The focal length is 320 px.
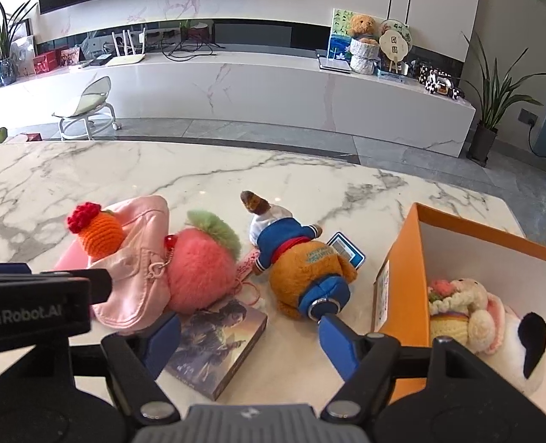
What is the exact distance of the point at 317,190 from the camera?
0.45 m

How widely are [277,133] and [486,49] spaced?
4.305ft

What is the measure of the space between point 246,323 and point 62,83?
69.48 inches

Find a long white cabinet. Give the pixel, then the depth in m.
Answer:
(257, 86), 1.367 m

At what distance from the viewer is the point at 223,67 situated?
1314mm

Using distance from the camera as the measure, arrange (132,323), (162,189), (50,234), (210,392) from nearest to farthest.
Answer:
(210,392) → (132,323) → (50,234) → (162,189)

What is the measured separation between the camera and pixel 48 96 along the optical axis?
53.79 inches

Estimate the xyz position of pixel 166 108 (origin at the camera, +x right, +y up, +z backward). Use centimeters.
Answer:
(-52.0, 57.0, -145.3)

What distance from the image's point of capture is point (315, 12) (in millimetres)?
1315

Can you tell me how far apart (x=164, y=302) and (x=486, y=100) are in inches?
70.41

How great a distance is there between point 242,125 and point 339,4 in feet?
2.64

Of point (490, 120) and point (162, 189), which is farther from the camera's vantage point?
point (490, 120)

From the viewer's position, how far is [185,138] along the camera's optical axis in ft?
4.45

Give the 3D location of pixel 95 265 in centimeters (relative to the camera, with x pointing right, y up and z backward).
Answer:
(-15.1, -3.6, -23.9)

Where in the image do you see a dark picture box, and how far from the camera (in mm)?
(219, 345), 240 mm

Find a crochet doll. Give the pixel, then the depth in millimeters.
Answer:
(460, 310), 221 millimeters

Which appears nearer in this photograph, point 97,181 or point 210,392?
point 210,392

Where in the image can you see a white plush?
(520, 352)

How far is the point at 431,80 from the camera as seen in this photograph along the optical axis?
4.406ft

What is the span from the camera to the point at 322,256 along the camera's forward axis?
0.926ft

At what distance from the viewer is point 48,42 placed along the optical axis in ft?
4.52

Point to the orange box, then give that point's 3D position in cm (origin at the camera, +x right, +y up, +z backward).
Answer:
[401,293], at (10.0, -5.4, -22.7)

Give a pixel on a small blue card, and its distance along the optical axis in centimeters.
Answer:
[348, 250], 31.4 centimeters
